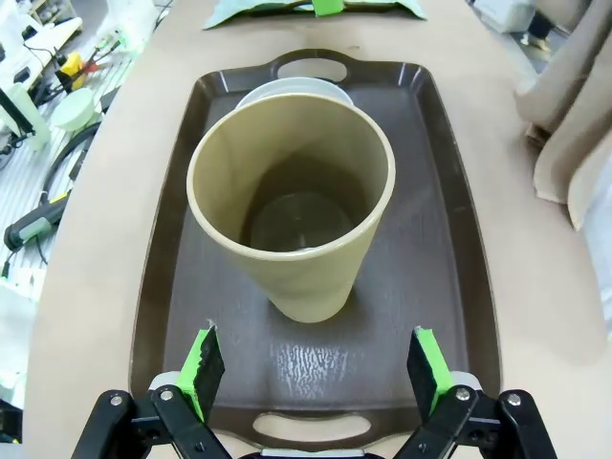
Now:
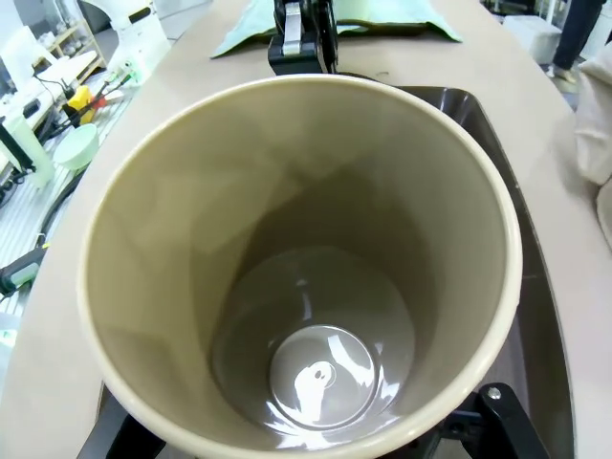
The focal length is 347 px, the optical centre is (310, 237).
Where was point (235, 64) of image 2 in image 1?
[227, 35]
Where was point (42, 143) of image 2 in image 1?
[37, 108]
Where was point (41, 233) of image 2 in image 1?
[44, 191]
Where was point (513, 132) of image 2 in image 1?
[460, 99]
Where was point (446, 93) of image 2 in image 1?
[404, 67]
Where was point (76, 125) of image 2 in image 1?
[68, 90]
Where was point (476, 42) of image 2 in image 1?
[439, 20]
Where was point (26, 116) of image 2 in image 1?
[17, 83]
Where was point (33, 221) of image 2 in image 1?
[34, 181]
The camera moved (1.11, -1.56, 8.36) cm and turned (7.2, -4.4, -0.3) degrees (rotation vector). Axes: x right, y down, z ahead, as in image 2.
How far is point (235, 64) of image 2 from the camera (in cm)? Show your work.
Match in image 1: (227, 35)
Lens distortion: too large to triangulate
Estimated depth ≈ 43.6 cm
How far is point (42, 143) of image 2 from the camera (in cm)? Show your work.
Match in image 1: (37, 108)
Lens distortion: too large to triangulate
Estimated depth ≈ 64.2 cm
